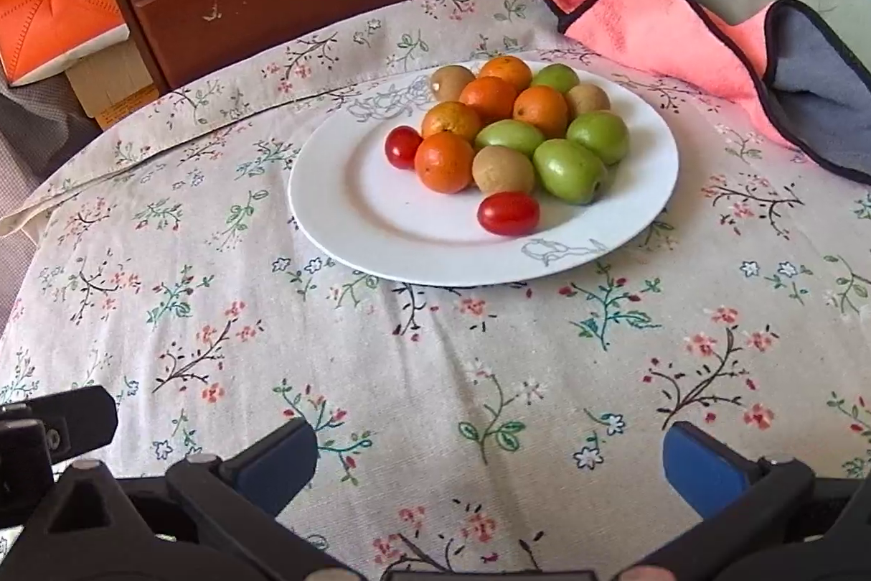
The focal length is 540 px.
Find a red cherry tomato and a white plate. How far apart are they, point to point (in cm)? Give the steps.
Red cherry tomato: pixel (506, 213), depth ≈ 23.0 cm
White plate: pixel (362, 210), depth ≈ 25.7 cm
Offset across the image ≈ 7.0 cm
Depth offset = 25.7 - 23.0 = 2.7 cm
Straight-line distance = sqrt(offset across the image^2 + depth offset^2) = sqrt(7.0^2 + 2.7^2) = 7.5 cm
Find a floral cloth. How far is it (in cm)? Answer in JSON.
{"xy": [785, 311], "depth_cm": 20.3}
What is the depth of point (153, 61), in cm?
34.9
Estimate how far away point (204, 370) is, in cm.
21.9
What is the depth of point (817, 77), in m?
0.27
